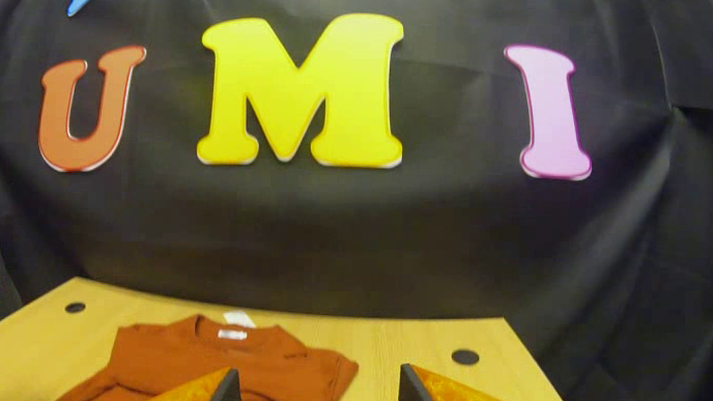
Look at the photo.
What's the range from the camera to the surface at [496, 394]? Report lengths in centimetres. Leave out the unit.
42.7
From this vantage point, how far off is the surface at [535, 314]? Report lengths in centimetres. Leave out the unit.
66.1
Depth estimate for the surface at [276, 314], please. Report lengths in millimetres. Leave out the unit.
660
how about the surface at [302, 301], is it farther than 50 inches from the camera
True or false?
false
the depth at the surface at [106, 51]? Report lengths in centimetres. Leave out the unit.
50.1
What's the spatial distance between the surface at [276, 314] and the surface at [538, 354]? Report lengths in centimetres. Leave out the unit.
68.1
